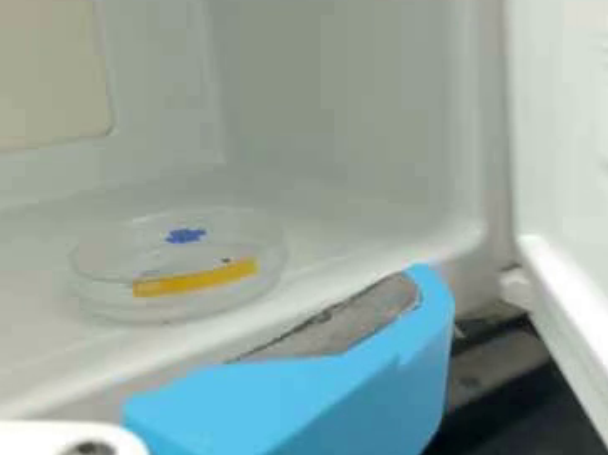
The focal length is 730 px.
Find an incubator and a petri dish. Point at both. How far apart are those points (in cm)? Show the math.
Incubator: pixel (338, 39), depth ≈ 41.3 cm
Petri dish: pixel (178, 266), depth ≈ 37.6 cm
Gap in the image plane ≈ 14.9 cm
Depth gap = 41.3 - 37.6 = 3.7 cm
Distance = √(gap in the image plane² + depth gap²) = √(14.9² + 3.7²) = 15.4 cm
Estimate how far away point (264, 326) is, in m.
0.299
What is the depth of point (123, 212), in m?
0.491
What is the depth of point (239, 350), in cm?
29.4
